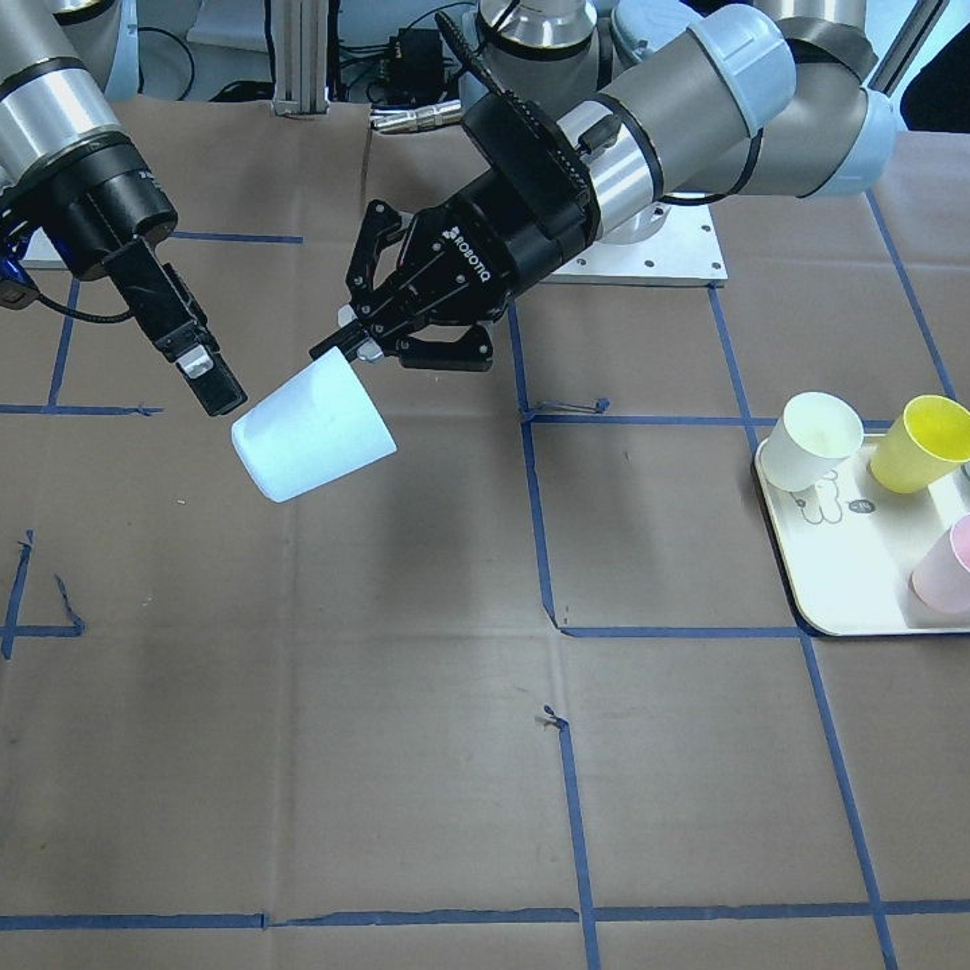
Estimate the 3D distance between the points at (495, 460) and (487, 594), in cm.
15.0
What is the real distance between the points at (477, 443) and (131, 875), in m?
0.51
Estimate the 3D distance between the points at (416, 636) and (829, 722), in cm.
37.3
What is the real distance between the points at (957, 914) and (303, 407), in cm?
68.0
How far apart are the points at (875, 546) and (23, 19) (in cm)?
86.0
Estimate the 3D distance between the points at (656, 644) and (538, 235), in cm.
45.6
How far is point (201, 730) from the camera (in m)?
0.80
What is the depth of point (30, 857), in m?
0.75
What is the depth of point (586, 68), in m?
0.93
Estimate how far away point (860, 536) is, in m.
0.93
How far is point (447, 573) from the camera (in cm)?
88.9
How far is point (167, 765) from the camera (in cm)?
78.7
